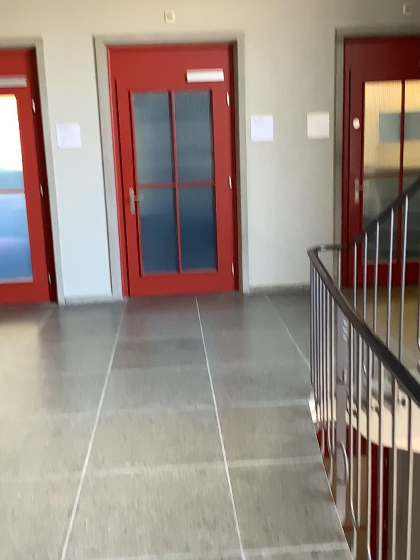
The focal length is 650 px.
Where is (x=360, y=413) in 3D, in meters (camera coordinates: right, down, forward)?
(0.54, 0.48, 2.35)

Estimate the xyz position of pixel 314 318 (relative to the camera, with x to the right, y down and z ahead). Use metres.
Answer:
(0.59, 0.22, 3.68)

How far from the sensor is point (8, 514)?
9.21 feet

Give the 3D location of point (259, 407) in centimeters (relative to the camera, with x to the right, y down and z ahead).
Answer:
(29, 75, 386)

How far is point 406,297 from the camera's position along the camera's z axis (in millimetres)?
3173

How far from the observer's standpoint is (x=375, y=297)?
3484 mm

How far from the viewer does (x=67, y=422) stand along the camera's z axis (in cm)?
369

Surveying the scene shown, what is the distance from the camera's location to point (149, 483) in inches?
119

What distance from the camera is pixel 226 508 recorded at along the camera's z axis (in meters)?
2.82

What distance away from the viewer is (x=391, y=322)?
10.9ft

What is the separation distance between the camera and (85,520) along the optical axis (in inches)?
108

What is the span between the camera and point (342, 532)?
2543mm

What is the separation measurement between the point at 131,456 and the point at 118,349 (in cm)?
172
